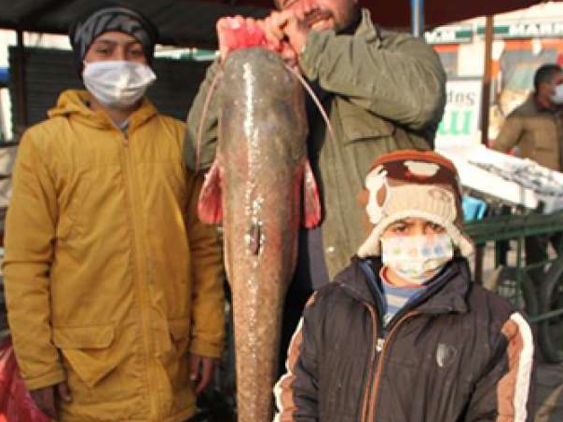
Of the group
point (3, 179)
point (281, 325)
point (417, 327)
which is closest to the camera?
point (417, 327)

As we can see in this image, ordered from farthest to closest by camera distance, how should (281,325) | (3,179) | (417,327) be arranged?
(3,179) > (281,325) > (417,327)

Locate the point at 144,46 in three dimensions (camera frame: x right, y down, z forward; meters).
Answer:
(-0.43, -0.52, 2.64)

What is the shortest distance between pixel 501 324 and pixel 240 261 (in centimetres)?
73

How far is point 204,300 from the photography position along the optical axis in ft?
8.78

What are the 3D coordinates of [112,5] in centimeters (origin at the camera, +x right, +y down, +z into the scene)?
(-54, -66, 268)

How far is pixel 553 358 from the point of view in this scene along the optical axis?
595cm

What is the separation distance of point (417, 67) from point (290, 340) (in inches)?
35.0

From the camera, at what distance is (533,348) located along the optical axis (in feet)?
6.69

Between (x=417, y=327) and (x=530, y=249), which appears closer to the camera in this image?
(x=417, y=327)

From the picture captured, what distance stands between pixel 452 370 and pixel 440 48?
21.5 meters

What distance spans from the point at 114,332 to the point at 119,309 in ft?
0.23

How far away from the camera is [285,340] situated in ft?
8.31

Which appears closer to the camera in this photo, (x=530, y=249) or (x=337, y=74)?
(x=337, y=74)

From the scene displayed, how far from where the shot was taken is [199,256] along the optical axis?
2708mm

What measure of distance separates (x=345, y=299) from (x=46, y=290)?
0.91 meters

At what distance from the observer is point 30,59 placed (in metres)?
7.11

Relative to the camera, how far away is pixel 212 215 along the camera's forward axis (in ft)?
8.00

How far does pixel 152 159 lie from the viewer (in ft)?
8.37

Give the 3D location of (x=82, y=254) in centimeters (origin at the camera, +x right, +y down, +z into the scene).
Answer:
(-59, 13, 248)

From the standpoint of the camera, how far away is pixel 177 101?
7968mm

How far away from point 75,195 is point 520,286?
4.01m

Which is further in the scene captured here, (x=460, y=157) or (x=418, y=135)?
(x=460, y=157)
